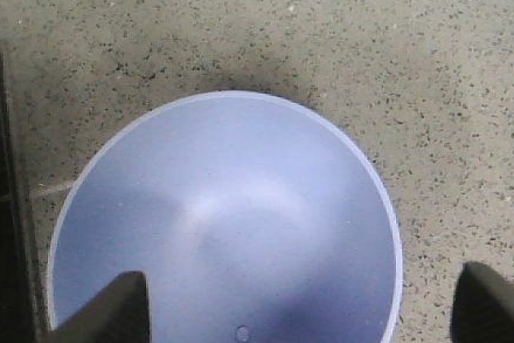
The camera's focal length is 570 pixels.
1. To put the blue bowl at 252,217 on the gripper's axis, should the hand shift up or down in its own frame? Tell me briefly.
It's down.
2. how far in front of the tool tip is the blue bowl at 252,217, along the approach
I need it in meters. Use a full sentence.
Moving straight along its axis, the tool tip reaches the level of the blue bowl at 252,217 after 0.177 m.
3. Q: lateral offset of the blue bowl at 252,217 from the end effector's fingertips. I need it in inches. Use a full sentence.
Measured left/right from the fingertips, the blue bowl at 252,217 sits 1.0 in to the left.
